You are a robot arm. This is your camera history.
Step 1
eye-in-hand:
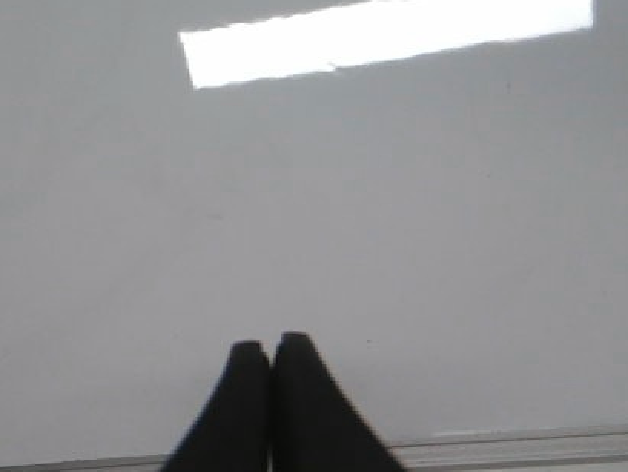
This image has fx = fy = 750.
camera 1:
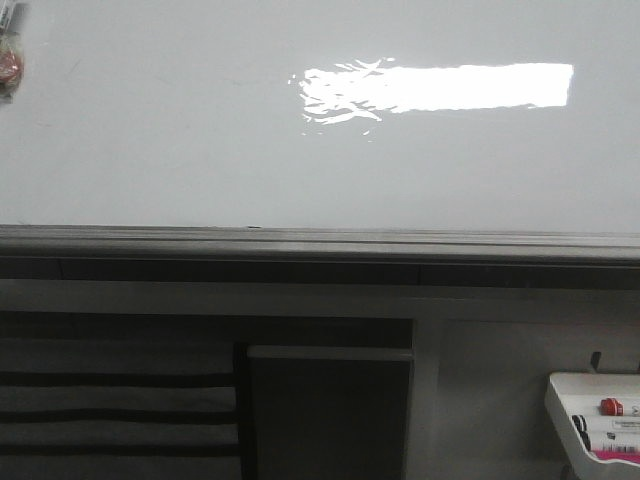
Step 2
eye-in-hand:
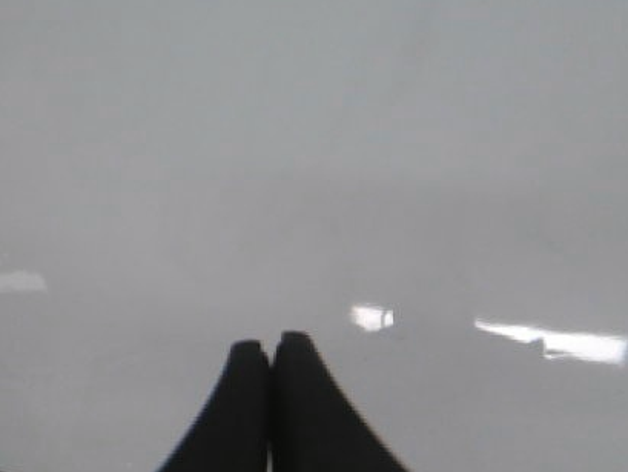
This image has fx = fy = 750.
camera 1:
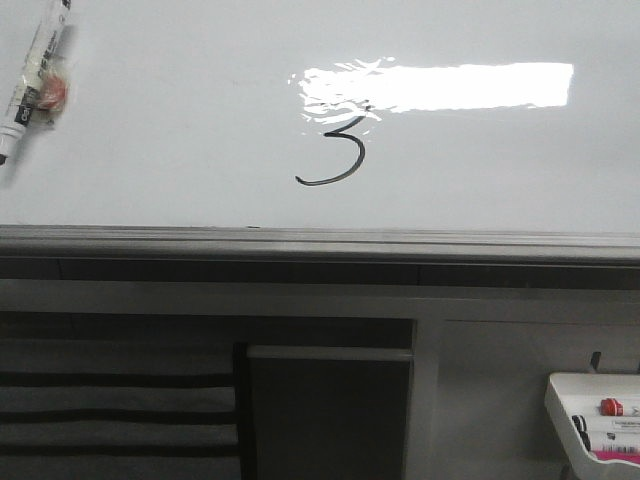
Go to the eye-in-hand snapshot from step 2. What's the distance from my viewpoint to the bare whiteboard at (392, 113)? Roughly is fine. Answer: Roughly 32 cm from the viewpoint.
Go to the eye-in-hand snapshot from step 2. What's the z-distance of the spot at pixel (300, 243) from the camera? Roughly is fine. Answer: Depth: 33 cm.
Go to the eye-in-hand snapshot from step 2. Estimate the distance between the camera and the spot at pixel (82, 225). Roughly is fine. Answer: 35 cm from the camera.
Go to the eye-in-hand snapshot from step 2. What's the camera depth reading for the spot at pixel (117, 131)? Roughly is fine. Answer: Its depth is about 34 cm.
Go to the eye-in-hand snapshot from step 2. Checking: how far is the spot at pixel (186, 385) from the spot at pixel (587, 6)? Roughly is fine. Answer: That's roughly 23 cm.
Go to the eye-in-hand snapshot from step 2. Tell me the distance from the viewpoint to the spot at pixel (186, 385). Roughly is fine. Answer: Estimated at 34 cm.
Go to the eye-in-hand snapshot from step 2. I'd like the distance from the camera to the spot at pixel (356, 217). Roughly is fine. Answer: Estimated at 33 cm.
